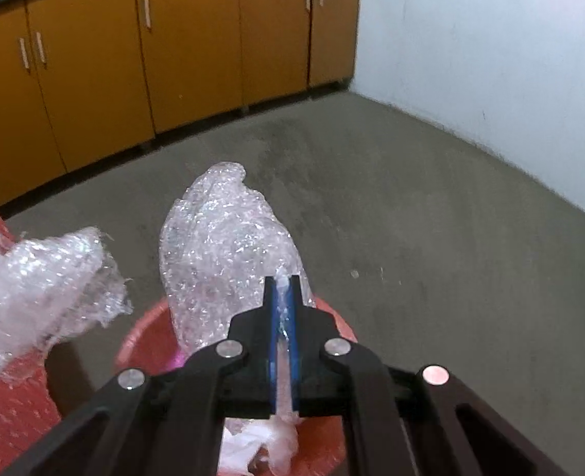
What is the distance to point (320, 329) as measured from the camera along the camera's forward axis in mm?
92

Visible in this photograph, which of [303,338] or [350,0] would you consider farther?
[350,0]

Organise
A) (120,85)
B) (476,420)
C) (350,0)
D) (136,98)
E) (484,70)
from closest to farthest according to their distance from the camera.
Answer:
(476,420), (120,85), (136,98), (484,70), (350,0)

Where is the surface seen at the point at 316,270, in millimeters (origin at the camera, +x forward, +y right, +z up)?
(759, 58, -78)

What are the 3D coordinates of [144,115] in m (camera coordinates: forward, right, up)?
(1.020, -0.551, 0.447)

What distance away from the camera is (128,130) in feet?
3.330

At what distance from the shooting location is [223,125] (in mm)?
1311

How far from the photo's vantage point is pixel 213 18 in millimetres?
950

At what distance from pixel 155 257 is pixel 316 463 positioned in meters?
0.659

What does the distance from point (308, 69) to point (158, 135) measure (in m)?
0.790

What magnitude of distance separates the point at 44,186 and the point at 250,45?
103.0 cm

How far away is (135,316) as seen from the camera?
2.103 ft

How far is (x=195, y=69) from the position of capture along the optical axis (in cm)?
104.4

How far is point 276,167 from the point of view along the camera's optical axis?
1070mm

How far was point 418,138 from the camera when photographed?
50.52 inches

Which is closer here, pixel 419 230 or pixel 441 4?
pixel 419 230

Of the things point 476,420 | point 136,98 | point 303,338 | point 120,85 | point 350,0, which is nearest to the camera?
point 476,420

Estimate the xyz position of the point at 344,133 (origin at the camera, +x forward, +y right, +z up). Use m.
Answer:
(1.276, 0.222, 0.436)

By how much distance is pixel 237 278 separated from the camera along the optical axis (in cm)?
13.1

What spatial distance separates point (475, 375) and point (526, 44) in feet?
4.098

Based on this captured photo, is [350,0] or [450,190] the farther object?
[350,0]

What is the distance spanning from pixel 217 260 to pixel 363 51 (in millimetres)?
1747

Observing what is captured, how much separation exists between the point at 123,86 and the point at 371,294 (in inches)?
40.28
